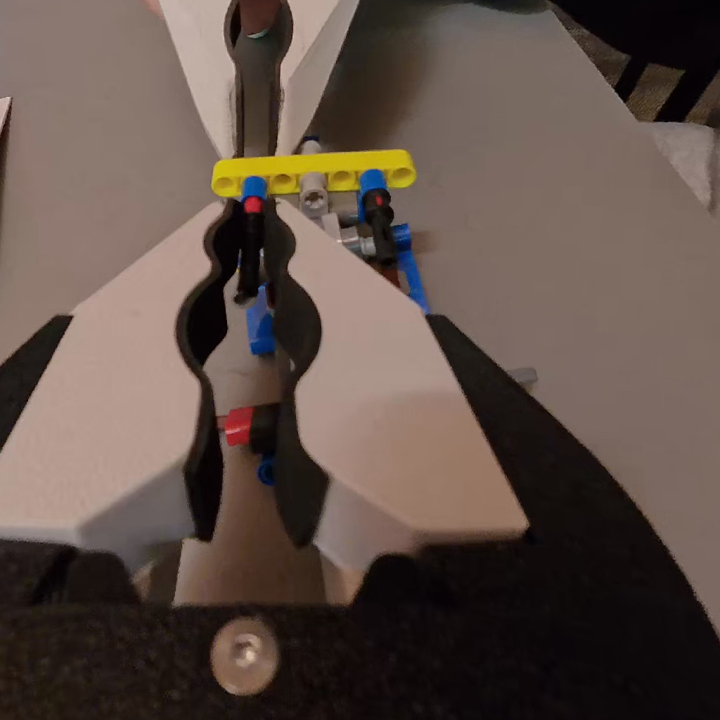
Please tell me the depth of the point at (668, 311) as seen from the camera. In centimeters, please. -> about 20.9 centimeters
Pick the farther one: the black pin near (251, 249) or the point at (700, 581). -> the point at (700, 581)
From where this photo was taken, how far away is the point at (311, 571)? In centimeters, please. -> about 16.2 centimeters
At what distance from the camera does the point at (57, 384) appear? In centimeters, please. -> about 7.7 centimeters
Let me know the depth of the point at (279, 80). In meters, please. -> about 0.143 meters
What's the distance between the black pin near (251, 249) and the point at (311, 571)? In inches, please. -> about 3.5 inches
